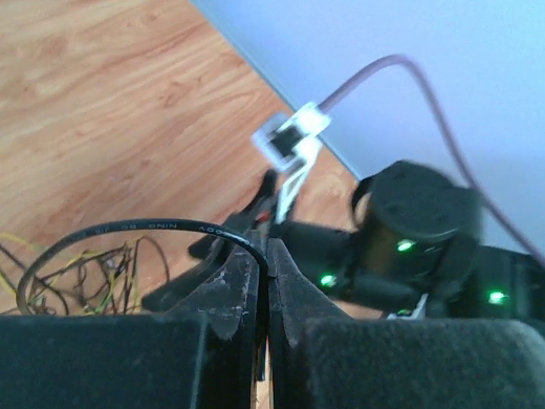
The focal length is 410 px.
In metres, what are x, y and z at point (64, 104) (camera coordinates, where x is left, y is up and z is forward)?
(0.254, 0.122, 0.488)

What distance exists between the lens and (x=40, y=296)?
398 mm

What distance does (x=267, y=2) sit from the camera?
0.669 meters

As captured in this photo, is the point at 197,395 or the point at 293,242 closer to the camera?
the point at 197,395

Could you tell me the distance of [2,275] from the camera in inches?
15.34

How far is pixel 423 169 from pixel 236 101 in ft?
1.373

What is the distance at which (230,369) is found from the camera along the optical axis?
0.047 metres

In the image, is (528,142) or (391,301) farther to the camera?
(528,142)

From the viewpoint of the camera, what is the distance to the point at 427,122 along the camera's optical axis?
24.93 inches

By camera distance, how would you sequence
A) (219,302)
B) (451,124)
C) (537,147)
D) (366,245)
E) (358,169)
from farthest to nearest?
(358,169) > (451,124) > (537,147) > (366,245) > (219,302)

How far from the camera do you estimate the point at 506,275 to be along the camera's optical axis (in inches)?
11.31

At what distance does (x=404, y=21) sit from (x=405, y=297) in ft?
1.427

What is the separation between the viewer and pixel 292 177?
0.958 ft

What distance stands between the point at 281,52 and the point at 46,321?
2.394ft

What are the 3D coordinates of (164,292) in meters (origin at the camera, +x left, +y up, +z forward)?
(0.082, -0.066, 0.309)

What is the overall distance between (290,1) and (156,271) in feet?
1.535

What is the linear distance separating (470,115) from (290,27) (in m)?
0.315

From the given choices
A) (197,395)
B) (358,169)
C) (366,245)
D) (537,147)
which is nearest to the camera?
(197,395)

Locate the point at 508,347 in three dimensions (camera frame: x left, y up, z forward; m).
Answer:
(-0.019, -0.011, 0.033)

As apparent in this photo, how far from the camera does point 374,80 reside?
0.640m

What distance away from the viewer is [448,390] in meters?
0.031

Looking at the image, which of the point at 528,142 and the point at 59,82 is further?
the point at 528,142

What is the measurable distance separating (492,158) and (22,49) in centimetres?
66.0
